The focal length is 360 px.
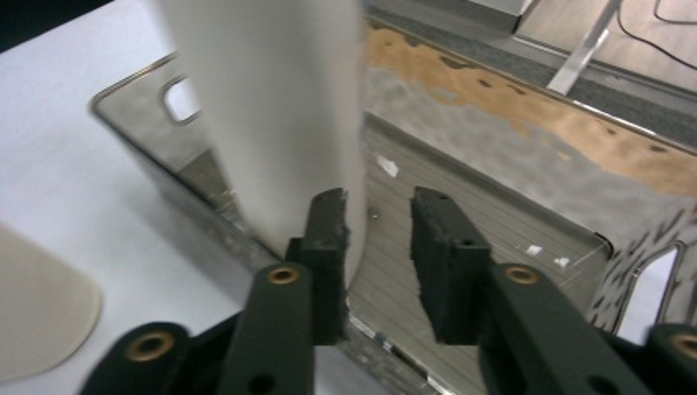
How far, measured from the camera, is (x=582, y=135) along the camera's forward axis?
0.606ft

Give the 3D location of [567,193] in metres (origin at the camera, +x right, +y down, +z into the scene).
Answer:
(0.132, -0.002, 0.213)

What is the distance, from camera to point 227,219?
13.3 centimetres

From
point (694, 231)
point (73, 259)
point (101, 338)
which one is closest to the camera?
point (694, 231)

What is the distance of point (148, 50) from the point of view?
338 millimetres

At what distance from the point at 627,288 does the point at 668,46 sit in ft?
5.765

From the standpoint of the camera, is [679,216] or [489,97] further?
[489,97]

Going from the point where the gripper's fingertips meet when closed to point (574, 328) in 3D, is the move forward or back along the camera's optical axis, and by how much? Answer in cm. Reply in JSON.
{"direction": "back", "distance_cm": 5.6}

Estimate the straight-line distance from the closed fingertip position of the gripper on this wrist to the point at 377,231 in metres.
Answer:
0.110

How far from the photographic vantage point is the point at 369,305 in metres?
0.197

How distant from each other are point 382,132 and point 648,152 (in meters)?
0.156

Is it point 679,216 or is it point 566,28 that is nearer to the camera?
point 679,216

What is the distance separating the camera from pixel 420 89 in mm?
234

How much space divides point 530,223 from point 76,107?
14.04 inches

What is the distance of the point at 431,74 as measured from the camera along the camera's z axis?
22.0cm

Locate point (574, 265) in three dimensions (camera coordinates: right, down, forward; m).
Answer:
(0.132, 0.040, 0.206)

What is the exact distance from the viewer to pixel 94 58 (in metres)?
0.331

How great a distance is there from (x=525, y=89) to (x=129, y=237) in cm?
24.7

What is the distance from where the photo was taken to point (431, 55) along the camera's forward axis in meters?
0.210

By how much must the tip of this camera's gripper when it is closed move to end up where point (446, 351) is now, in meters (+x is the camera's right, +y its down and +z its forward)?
(0.042, 0.073, 0.070)

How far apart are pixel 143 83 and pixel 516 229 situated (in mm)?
234

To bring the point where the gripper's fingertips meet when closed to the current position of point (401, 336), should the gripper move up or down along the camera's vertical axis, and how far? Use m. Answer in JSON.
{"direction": "down", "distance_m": 0.067}

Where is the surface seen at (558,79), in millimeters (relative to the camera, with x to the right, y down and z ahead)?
(733, -409, 1238)

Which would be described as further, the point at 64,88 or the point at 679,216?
the point at 64,88

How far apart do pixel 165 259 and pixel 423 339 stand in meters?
0.156

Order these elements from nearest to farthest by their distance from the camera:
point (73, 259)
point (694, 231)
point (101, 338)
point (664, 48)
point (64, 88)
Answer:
point (694, 231)
point (101, 338)
point (73, 259)
point (64, 88)
point (664, 48)

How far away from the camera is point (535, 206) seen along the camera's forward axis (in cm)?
22.9
